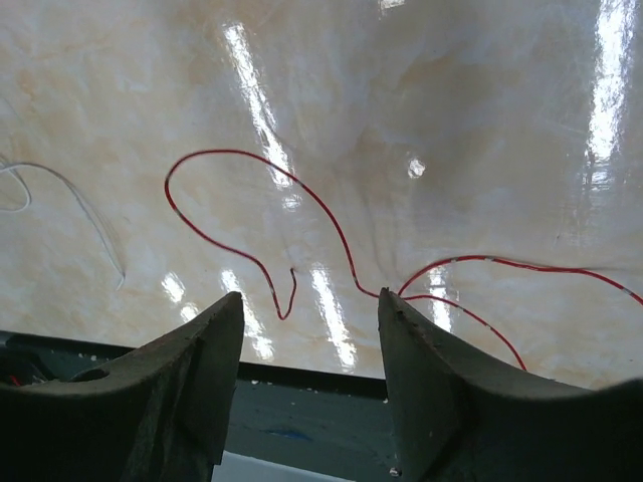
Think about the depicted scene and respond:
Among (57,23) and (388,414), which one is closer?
(57,23)

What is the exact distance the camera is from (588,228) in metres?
0.149

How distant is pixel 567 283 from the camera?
166 mm

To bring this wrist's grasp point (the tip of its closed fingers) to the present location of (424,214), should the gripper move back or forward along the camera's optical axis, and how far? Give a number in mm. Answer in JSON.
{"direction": "forward", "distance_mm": 20}

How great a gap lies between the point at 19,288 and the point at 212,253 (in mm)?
236

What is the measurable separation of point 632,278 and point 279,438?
0.926ft

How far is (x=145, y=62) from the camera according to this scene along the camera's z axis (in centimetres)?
17.1

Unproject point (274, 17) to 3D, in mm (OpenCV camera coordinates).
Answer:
(-17, -83, 142)

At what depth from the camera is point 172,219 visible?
0.224m

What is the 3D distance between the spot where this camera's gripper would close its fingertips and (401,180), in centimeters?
6.1

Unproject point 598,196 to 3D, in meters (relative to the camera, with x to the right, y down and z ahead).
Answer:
(0.101, -0.017, 0.141)

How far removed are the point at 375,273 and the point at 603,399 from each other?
0.159m

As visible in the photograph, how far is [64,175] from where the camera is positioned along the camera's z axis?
9.19 inches

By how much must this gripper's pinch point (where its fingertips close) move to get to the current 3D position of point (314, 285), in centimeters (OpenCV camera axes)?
(0.0, 0.3, 6.8)

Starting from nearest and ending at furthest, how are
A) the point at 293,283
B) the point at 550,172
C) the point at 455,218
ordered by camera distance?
the point at 550,172 < the point at 455,218 < the point at 293,283

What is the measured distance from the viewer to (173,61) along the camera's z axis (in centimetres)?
16.6

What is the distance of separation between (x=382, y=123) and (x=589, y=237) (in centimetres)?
9.2

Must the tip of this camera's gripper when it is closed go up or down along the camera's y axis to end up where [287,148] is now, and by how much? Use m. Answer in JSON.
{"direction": "up", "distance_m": 0.062}

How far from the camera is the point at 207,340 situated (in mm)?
96

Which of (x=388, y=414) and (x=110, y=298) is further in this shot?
(x=110, y=298)

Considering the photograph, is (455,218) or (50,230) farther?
(50,230)

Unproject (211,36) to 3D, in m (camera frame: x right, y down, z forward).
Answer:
(-0.043, -0.082, 0.154)

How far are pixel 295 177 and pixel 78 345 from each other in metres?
0.323

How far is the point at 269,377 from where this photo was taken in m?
0.290

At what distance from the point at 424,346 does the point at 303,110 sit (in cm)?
10.8

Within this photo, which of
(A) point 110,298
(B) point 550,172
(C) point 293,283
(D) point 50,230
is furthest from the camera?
(A) point 110,298

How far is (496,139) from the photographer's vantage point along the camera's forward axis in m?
0.142
